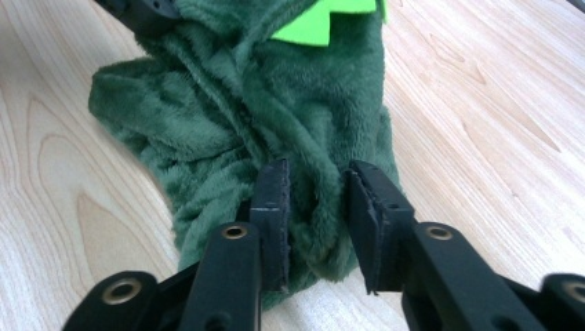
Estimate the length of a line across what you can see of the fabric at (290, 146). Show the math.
Actual size ≈ 12.5 cm
Edge pixels: (142, 161), (389, 137)
Size in the image = √((389 - 142)² + (161 - 137)²) = 248 px
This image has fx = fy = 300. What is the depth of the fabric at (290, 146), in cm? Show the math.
Distance from the camera = focal length · actual size / size in the image = 300 · 12.5 / 248 = 15.1 cm
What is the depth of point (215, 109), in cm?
14.9
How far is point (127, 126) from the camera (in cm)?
14.5
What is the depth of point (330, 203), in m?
0.09
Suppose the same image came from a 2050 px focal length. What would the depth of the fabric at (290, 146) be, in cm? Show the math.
Distance from the camera = focal length · actual size / size in the image = 2050 · 12.5 / 248 = 103.3 cm
